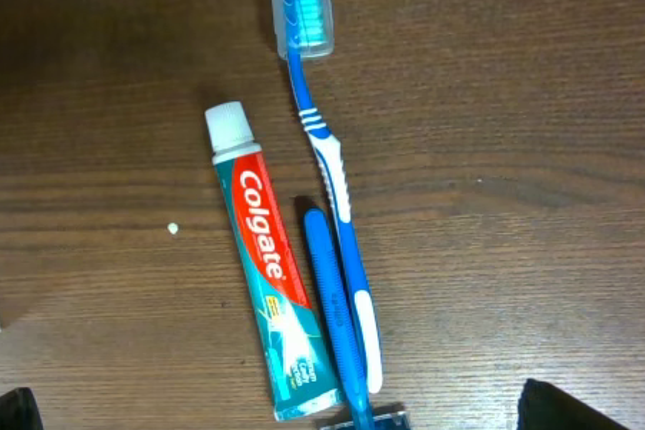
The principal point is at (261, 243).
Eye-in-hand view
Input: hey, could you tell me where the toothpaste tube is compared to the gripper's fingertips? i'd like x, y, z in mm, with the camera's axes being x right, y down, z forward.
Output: (20, 30, 115)
